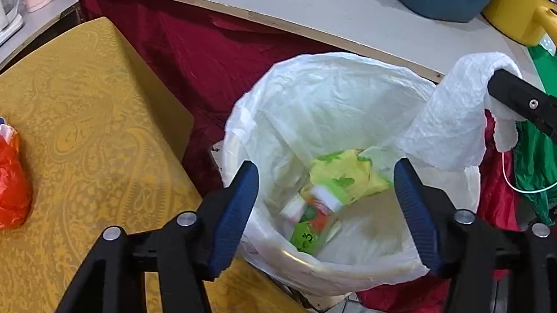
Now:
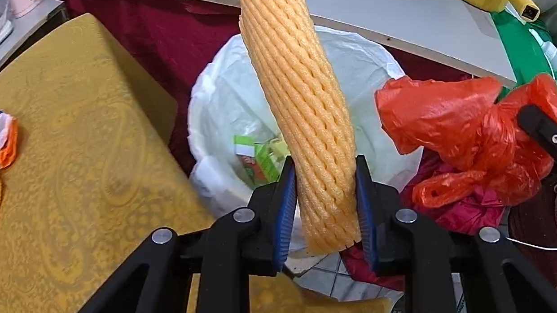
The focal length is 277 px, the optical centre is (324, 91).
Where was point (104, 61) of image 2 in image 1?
[120, 75]
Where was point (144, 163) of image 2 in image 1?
[169, 206]
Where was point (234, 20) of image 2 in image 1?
[265, 39]
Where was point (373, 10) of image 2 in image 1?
[420, 42]
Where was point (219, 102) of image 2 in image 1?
[257, 140]
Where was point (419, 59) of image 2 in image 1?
hidden
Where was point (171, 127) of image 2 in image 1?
[186, 142]
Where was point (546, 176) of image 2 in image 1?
moved
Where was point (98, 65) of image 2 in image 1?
[114, 79]
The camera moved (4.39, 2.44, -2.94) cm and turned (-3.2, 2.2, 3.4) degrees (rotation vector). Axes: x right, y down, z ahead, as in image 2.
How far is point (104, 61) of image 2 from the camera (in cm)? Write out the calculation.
In image 1: (120, 75)
Lens distortion: too large to triangulate
Estimated depth ≈ 31.6 cm
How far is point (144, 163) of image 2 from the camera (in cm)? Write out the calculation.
In image 1: (169, 206)
Lens distortion: too large to triangulate
Estimated depth ≈ 22.5 cm
